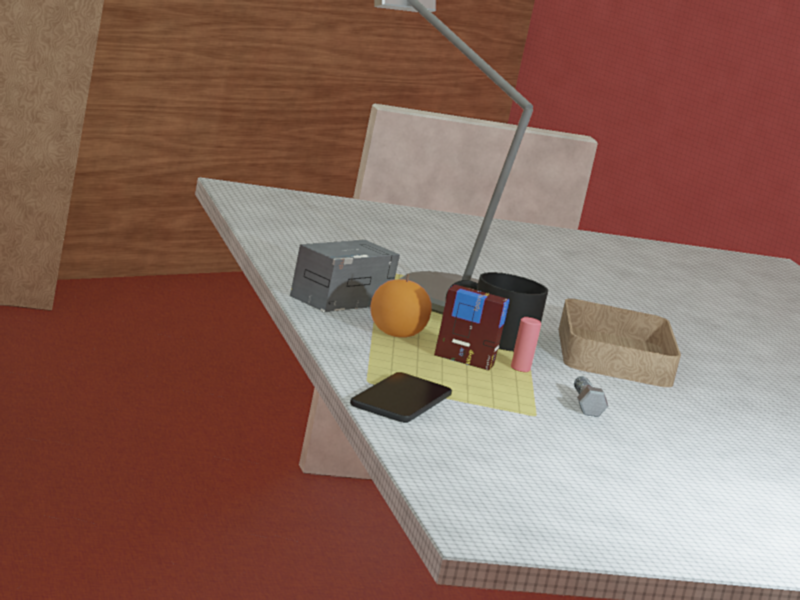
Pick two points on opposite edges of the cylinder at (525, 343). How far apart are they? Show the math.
True span ≈ 6.8 cm
Edge pixels: (519, 371), (531, 318)
Apparent span = √((531 − 519)² + (371 − 318)²) = 54 px
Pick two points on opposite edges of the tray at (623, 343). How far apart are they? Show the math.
True span ≈ 17.0 cm
Edge pixels: (558, 330), (680, 355)
Apparent span = √((680 − 558)² + (355 − 330)²) = 125 px
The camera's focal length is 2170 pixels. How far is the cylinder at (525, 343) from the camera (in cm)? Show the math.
Distance = focal length × true span / apparent span = 2170 × 6.8 / 54 = 273.3 cm
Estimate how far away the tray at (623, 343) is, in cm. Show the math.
Distance = focal length × true span / apparent span = 2170 × 17.0 / 125 = 295.1 cm
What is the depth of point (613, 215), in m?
5.98
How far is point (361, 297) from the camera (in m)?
2.80
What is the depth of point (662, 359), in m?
2.73
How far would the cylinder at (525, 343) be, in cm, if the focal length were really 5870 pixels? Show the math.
Distance = focal length × true span / apparent span = 5870 × 6.8 / 54 = 739.2 cm
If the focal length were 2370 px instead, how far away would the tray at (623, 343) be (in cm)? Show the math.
Distance = focal length × true span / apparent span = 2370 × 17.0 / 125 = 322.3 cm
